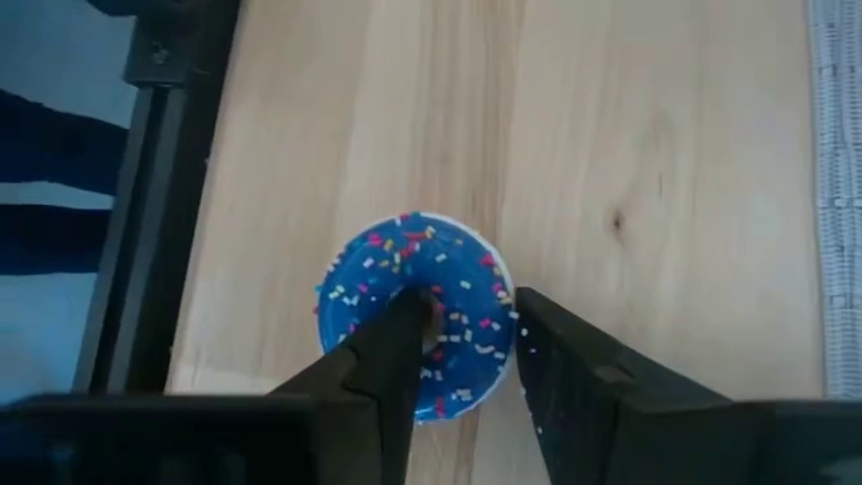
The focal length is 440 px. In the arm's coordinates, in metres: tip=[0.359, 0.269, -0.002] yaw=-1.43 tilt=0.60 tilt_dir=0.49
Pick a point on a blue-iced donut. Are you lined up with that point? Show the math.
Blue-iced donut: at (420, 251)
Spot straight below the gripper: (475, 319)
Offset right in the picture ≈ -0.009 m
Offset up in the picture ≈ 0.014 m
Picture right, in the arm's axes = (cos(yaw), sin(yaw)) = (cos(-1.43), sin(-1.43)) = (0.140, -0.990)
Picture up, in the arm's axes = (-sin(yaw), cos(yaw)) = (0.990, 0.140)
Move = offset right × picture right + offset up × picture up = -0.009 × (0.140, -0.990) + 0.014 × (0.990, 0.140) = (0.013, 0.011) m
Goal = tip + move = (0.359, 0.269) + (0.013, 0.011) = (0.372, 0.280) m
Distance to move = √(0.013² + 0.011²) = 0.017 m
Lined up (within 0.02 m)? 0.017 < 0.02, so yes
